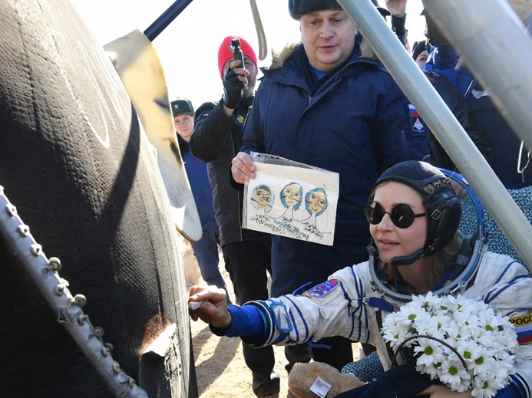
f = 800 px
Which of these is closer to the viewer: the round black sunglasses seen at x=395, y=215 or the blue uniform jacket seen at x=333, y=143?
the round black sunglasses
Now find how far the person holding camera seen at x=229, y=207 is from the bouquet of white daisies seen at x=456, y=342. In feet, please.
5.7 ft
What's the overall length of the round black sunglasses seen at x=395, y=215 (feet)?
0.5 ft
What's the spatial distance between the round black sunglasses seen at x=395, y=215 and the woman in white spacesuit seen at x=394, y=280 (feet)?
0.6 ft
